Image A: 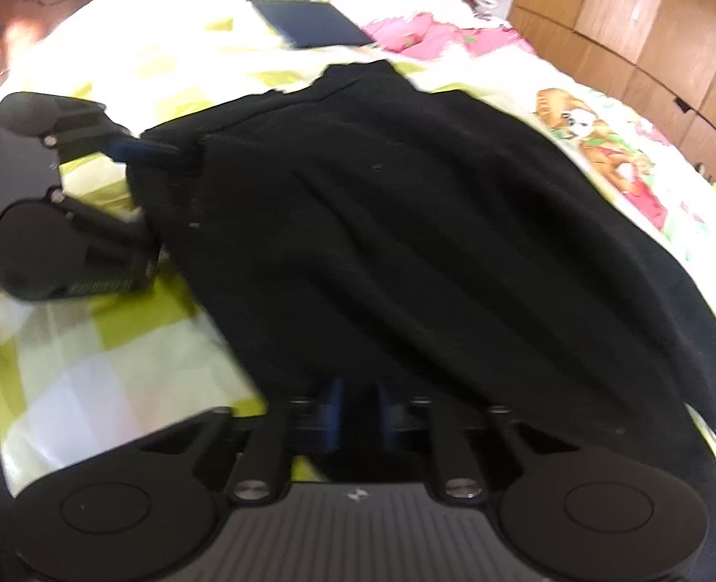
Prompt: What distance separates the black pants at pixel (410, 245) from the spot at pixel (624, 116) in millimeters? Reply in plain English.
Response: The straight-line distance between the black pants at pixel (410, 245) and the spot at pixel (624, 116) is 921 mm.

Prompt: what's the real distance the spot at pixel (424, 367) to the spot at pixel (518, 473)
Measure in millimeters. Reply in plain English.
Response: The real-world distance between the spot at pixel (424, 367) and the spot at pixel (518, 473) is approximately 87 mm.

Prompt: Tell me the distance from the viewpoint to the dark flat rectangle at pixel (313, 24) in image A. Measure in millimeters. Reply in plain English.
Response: The z-distance from the camera to the dark flat rectangle at pixel (313, 24) in image A is 507 mm.

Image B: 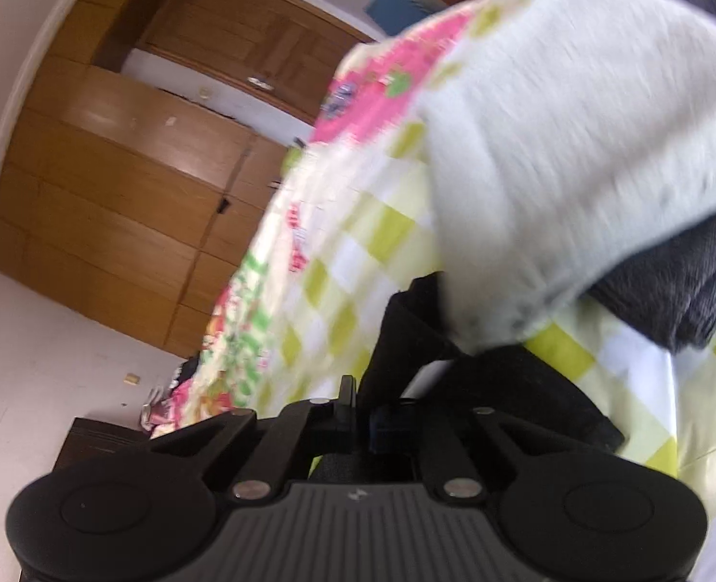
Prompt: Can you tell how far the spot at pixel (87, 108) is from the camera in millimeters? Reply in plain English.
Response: The depth of the spot at pixel (87, 108) is 1579 mm.

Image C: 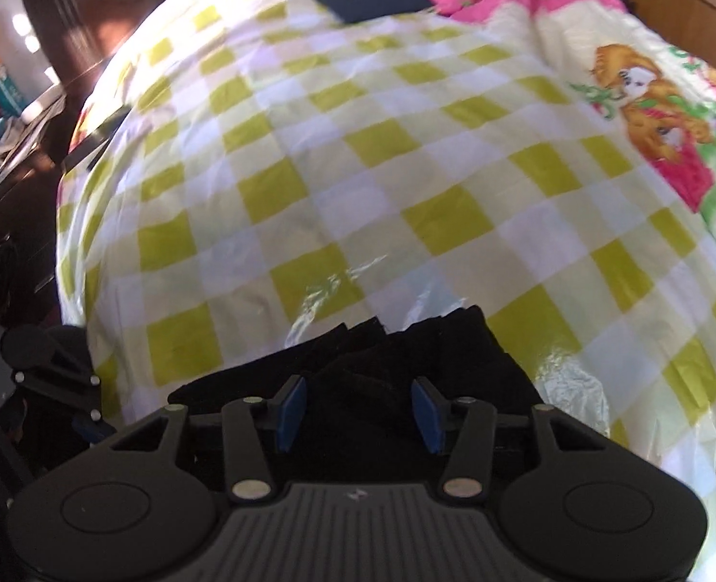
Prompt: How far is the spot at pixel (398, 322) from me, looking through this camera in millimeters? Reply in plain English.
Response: The spot at pixel (398, 322) has a depth from the camera of 241 mm.

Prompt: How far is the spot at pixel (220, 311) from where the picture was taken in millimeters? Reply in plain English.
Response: The depth of the spot at pixel (220, 311) is 260 mm.

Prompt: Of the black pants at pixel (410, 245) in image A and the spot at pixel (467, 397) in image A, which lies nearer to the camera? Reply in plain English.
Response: Between the black pants at pixel (410, 245) in image A and the spot at pixel (467, 397) in image A, the one more in the foreground is the spot at pixel (467, 397) in image A.

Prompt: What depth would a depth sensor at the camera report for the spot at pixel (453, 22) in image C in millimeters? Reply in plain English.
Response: The distance from the camera to the spot at pixel (453, 22) in image C comes out to 476 mm.

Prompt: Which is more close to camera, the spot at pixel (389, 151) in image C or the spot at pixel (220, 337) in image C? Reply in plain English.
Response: Of the spot at pixel (389, 151) in image C and the spot at pixel (220, 337) in image C, the one in front from the camera's view is the spot at pixel (220, 337) in image C.

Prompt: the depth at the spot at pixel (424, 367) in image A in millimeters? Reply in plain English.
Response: The spot at pixel (424, 367) in image A is at a depth of 146 mm.

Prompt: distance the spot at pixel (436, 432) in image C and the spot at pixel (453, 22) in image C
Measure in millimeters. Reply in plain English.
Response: A string stretched from the spot at pixel (436, 432) in image C to the spot at pixel (453, 22) in image C would measure 650 mm.

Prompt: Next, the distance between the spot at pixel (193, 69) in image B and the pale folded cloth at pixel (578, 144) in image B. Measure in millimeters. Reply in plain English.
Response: The estimated distance from the pale folded cloth at pixel (578, 144) in image B to the spot at pixel (193, 69) in image B is 2806 mm.

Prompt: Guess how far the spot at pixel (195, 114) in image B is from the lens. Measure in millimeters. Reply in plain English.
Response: The photo places the spot at pixel (195, 114) in image B at a depth of 1832 mm.

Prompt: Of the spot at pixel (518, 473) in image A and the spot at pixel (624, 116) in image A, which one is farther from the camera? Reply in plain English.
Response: For the spot at pixel (624, 116) in image A versus the spot at pixel (518, 473) in image A, the deeper object is the spot at pixel (624, 116) in image A.

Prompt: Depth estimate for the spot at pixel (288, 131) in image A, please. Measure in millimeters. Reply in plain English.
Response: The depth at the spot at pixel (288, 131) in image A is 243 mm.

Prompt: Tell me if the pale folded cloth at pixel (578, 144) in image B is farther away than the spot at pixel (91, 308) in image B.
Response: No

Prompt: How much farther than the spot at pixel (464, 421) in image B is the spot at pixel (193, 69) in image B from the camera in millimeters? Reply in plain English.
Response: The depth offset of the spot at pixel (193, 69) in image B relative to the spot at pixel (464, 421) in image B is 1973 mm.

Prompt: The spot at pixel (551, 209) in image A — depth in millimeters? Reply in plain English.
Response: The estimated depth of the spot at pixel (551, 209) in image A from the camera is 219 mm.

